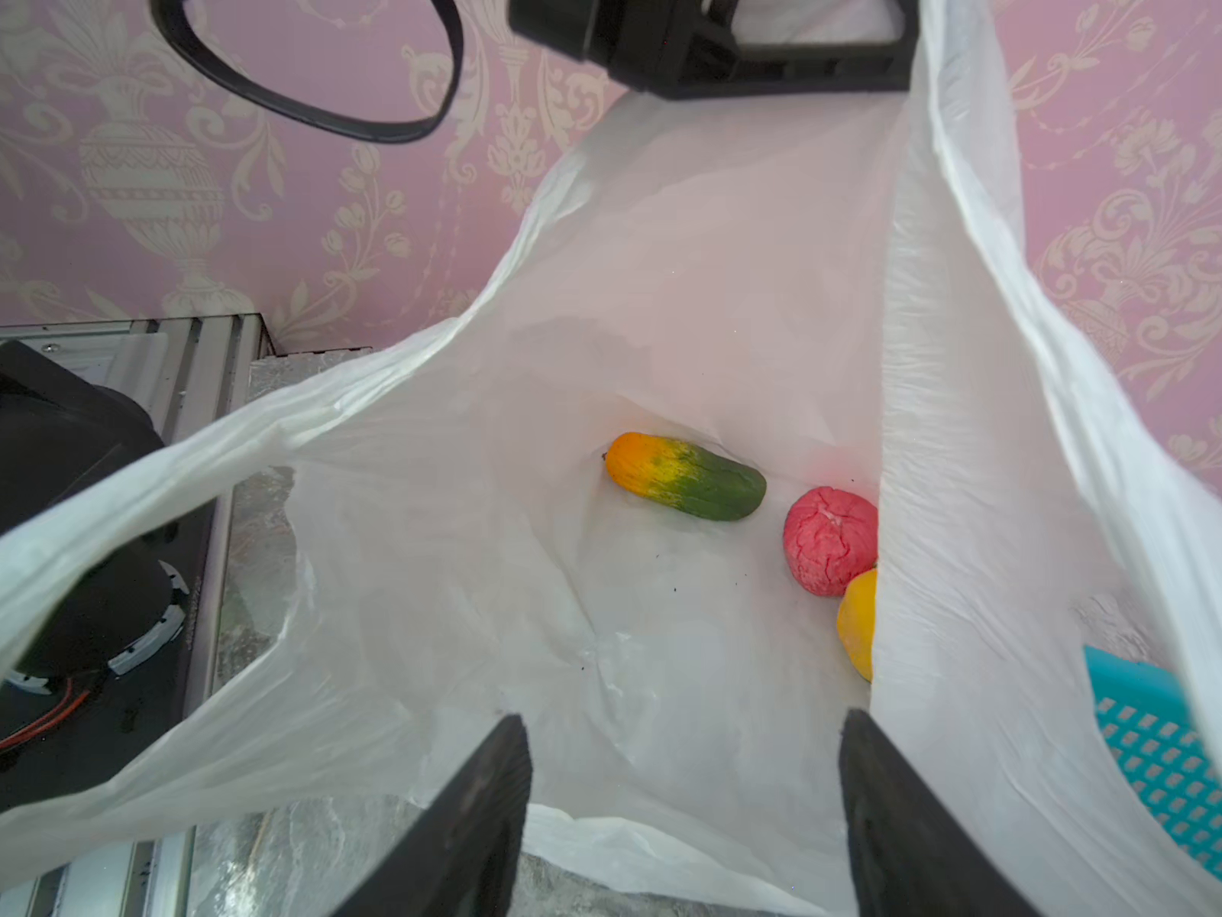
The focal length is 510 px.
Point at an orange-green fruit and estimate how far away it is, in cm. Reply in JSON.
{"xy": [664, 469], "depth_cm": 38.8}
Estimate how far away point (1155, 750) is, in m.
0.286
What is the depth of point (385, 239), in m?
0.499
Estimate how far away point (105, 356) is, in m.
0.418
